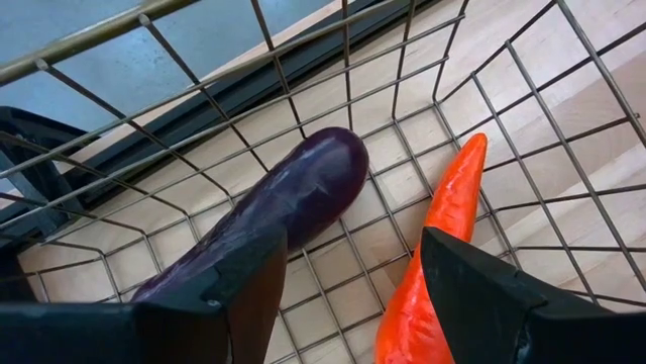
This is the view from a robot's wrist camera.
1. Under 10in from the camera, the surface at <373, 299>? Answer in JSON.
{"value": true}
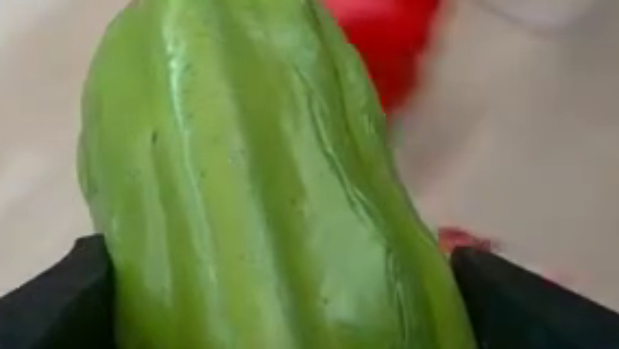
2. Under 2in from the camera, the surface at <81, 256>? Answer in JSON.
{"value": false}
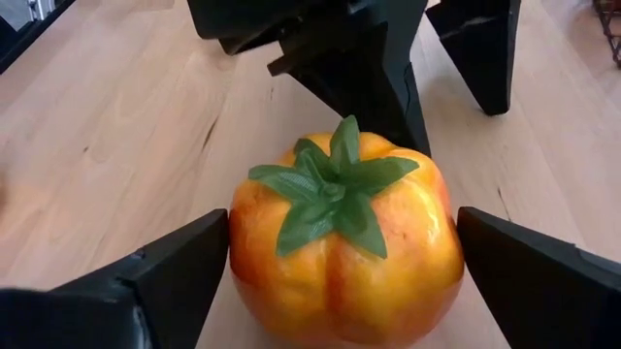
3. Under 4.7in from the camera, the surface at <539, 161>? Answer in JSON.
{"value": false}
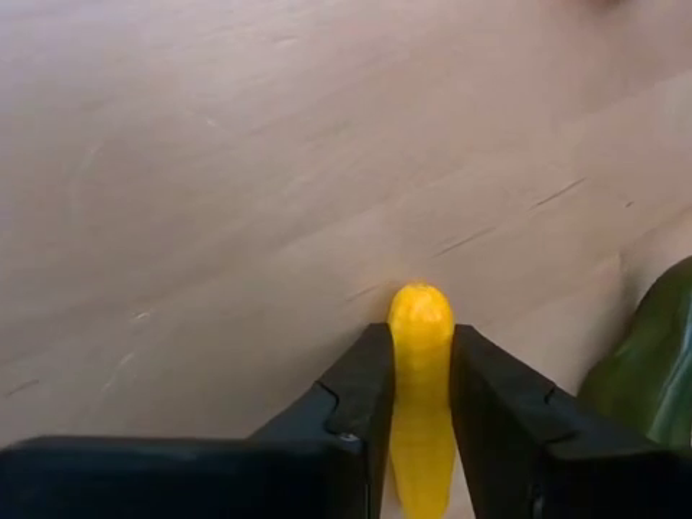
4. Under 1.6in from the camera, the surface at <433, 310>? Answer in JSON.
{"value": false}
